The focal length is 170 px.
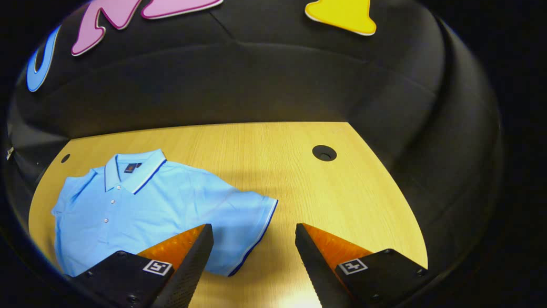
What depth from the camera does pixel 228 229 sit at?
206 millimetres

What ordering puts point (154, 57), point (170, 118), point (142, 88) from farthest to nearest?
1. point (170, 118)
2. point (142, 88)
3. point (154, 57)

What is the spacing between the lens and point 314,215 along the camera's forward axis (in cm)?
23.9

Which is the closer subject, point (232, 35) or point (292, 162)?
point (232, 35)

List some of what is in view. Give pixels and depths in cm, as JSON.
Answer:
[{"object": "light blue polo shirt", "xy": [147, 206], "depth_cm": 21.2}, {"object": "tabletop", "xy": [336, 190], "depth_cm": 28.0}]

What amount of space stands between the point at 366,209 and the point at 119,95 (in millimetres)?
595

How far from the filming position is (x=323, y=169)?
1.042ft

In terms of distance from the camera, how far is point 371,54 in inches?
10.70

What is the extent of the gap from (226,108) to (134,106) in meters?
0.244

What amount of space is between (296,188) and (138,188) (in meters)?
0.292

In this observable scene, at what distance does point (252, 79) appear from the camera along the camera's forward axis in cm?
31.4

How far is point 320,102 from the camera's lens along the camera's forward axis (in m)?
0.393

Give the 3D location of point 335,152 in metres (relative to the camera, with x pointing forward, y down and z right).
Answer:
(0.359, -0.004, 0.140)

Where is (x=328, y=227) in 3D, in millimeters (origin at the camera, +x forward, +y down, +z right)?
(222, 124, 86)

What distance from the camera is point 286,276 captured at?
16.0cm

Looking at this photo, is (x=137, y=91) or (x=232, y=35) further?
(x=137, y=91)

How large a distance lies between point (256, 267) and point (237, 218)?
0.085m

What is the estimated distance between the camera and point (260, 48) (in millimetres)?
255
